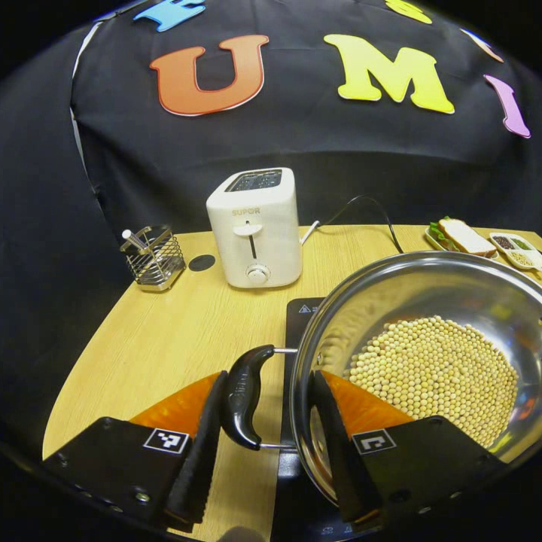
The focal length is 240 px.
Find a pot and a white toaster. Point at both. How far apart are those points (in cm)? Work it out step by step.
Pot: pixel (458, 287), depth ≈ 19.8 cm
White toaster: pixel (251, 204), depth ≈ 27.8 cm
Difference across the image ≈ 24.5 cm
Depth difference = 27.8 - 19.8 = 8.0 cm
Total distance = √(difference across the image² + depth difference²) = √(24.5² + 8.0²) = 25.8 cm
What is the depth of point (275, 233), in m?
0.303
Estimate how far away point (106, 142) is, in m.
0.421
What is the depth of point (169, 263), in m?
0.377
